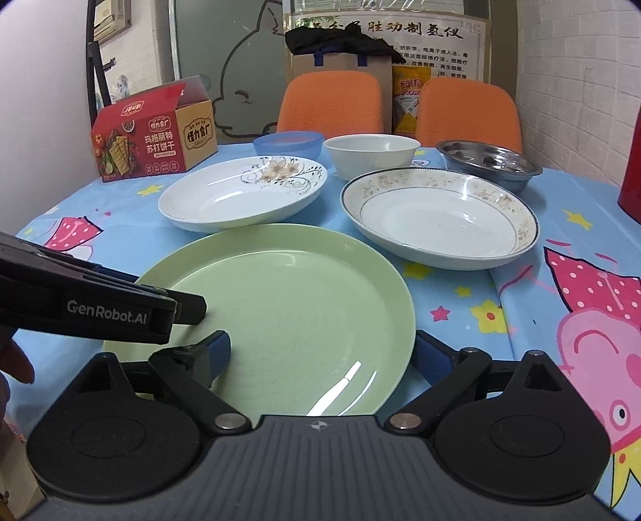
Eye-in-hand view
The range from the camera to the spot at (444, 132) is 82.2 cm.
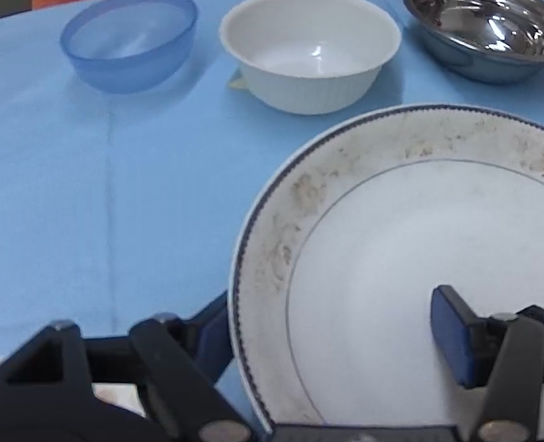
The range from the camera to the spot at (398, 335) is 15.5 cm.
